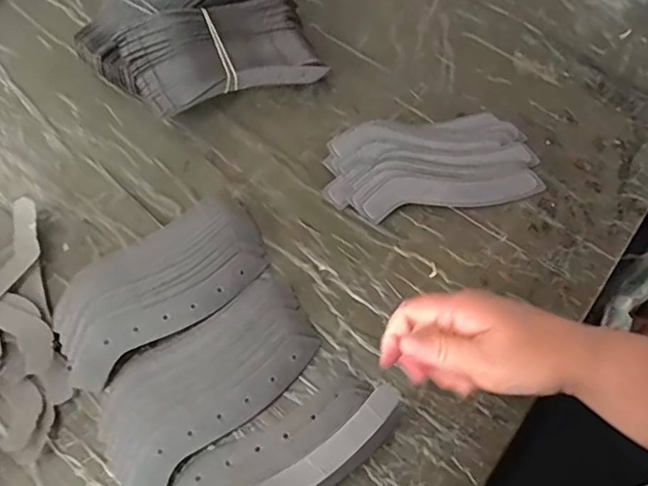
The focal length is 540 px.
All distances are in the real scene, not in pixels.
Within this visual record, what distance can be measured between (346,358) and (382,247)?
101mm

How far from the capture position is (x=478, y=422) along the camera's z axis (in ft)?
1.290

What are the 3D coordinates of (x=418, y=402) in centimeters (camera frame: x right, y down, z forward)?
(7.3, 12.1, 40.4)

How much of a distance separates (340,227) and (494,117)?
18.8 centimetres

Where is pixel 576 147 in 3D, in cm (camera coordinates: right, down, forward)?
(24.4, -9.2, 50.2)

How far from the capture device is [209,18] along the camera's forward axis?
520 millimetres

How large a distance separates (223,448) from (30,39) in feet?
1.522

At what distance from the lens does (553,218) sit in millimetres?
465

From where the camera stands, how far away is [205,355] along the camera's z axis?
420 mm

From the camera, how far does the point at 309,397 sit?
1.342 ft

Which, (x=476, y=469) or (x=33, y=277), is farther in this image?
(x=33, y=277)

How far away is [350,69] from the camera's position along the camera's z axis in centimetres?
55.6

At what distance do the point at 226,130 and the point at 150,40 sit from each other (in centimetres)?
10.1

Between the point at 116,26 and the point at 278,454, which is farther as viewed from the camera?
the point at 116,26

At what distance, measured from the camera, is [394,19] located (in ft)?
1.925

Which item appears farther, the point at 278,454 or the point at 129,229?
the point at 129,229

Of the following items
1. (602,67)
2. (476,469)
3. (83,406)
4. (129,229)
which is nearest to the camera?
(476,469)

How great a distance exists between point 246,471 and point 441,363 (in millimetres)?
162

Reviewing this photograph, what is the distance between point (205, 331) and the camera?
0.433 m

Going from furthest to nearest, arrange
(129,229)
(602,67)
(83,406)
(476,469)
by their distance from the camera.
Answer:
1. (602,67)
2. (129,229)
3. (83,406)
4. (476,469)

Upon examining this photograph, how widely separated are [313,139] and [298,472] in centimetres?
30.7

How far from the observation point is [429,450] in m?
0.387

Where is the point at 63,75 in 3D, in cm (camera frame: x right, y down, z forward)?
(-25.6, -16.6, 56.3)
